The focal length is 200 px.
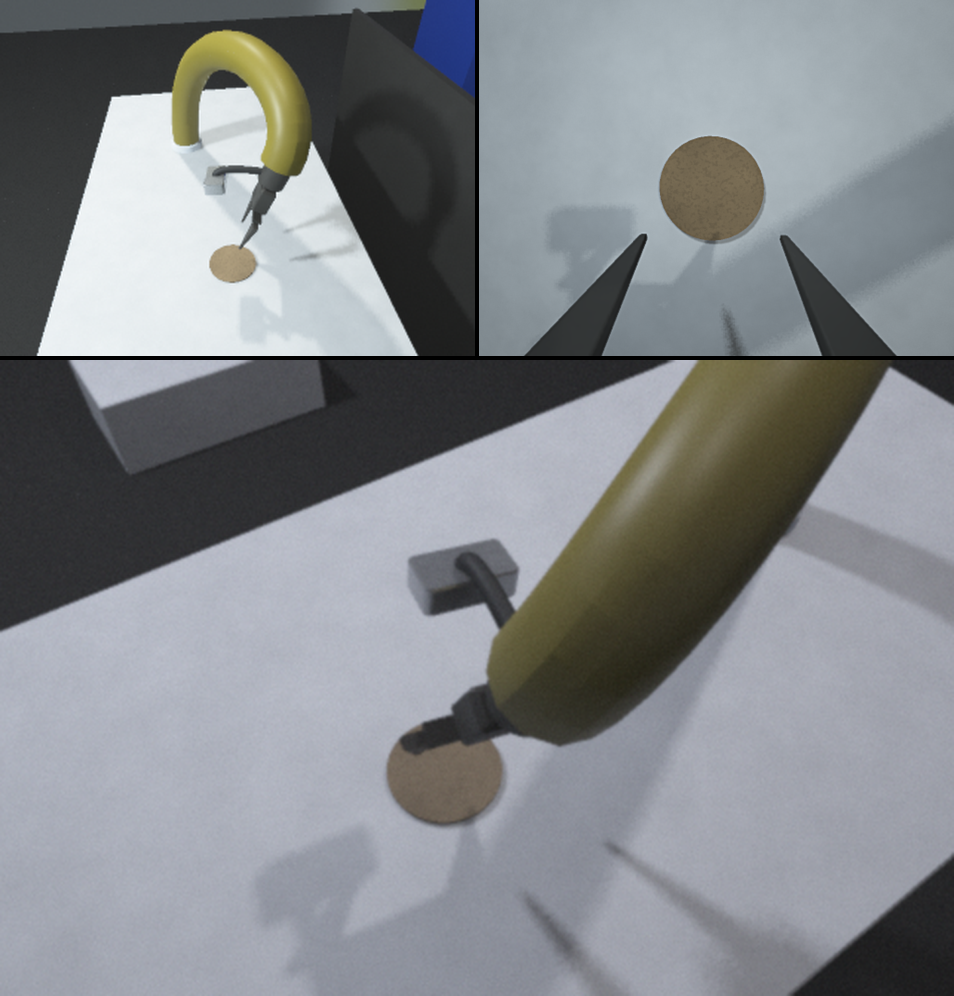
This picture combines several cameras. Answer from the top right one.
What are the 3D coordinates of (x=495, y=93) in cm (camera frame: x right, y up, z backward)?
(-22.3, 8.4, -20.2)

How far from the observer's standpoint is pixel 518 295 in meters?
0.22

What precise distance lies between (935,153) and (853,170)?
0.07 metres

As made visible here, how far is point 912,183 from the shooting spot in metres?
0.17

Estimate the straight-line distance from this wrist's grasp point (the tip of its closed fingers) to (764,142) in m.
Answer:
0.10

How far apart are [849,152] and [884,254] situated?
9.5 cm

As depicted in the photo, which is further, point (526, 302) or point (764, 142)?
point (526, 302)

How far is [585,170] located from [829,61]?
24.3cm

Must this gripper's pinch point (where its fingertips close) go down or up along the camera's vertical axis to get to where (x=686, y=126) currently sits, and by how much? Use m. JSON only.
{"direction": "up", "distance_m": 0.081}

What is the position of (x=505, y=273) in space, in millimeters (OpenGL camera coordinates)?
(-229, -104, -218)

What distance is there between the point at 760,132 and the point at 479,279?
341mm

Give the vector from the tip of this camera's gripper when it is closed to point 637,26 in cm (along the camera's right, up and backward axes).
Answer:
(-7.1, 17.1, -6.7)

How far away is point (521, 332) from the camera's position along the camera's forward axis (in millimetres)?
222

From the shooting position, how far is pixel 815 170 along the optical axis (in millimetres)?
176

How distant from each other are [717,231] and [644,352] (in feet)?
0.51

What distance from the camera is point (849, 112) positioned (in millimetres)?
170

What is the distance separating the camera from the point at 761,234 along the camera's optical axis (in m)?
0.19

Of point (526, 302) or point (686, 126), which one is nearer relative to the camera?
point (686, 126)

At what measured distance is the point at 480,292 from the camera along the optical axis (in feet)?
0.73

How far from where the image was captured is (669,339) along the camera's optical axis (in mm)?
204

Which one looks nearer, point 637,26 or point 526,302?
point 637,26

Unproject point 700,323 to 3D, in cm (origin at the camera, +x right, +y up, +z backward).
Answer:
(-1.6, -14.4, -19.9)

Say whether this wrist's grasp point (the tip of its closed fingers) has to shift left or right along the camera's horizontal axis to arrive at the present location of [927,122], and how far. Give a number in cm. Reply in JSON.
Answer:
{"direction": "right", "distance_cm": 17.5}

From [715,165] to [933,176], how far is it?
18.3cm

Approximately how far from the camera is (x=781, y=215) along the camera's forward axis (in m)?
0.18
